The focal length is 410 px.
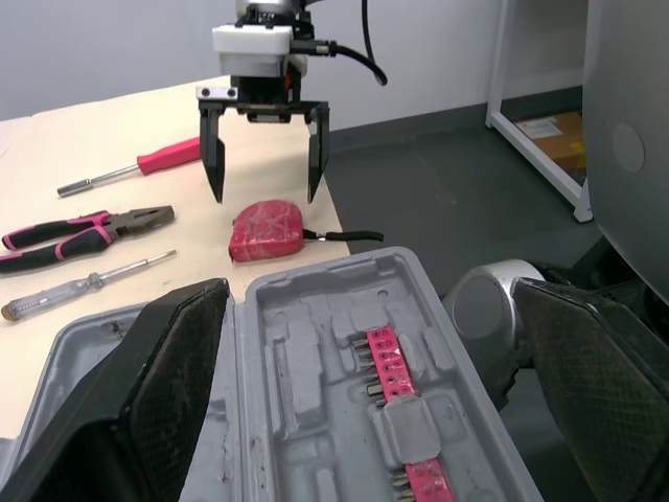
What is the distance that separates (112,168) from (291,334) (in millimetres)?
346

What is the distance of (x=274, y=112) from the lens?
0.31 m

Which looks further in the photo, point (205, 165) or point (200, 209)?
point (200, 209)

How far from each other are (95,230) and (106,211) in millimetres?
31

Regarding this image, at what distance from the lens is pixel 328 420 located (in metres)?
0.22

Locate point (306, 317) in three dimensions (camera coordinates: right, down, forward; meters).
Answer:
(-0.019, 0.042, 0.257)

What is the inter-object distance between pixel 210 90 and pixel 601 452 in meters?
0.31

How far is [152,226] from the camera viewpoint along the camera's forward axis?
371 mm

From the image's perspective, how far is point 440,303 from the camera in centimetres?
24.8

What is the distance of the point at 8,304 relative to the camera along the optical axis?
0.31 metres

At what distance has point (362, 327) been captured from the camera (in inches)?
9.67

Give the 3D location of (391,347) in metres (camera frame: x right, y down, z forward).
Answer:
(0.031, 0.055, 0.234)

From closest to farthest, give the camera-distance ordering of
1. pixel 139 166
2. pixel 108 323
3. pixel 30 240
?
1. pixel 108 323
2. pixel 30 240
3. pixel 139 166

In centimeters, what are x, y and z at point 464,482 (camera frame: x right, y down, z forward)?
(6.0, 10.9, 19.0)

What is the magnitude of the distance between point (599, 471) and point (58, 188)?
1.670ft

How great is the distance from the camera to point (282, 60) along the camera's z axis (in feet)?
0.81

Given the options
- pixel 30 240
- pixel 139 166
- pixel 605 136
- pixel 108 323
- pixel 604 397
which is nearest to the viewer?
pixel 604 397

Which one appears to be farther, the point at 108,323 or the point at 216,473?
the point at 108,323

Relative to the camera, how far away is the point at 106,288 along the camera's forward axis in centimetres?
32.4

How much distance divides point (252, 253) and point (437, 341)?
0.16 meters

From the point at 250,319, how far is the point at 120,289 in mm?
135

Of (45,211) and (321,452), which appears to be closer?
(321,452)

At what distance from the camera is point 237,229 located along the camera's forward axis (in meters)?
0.33
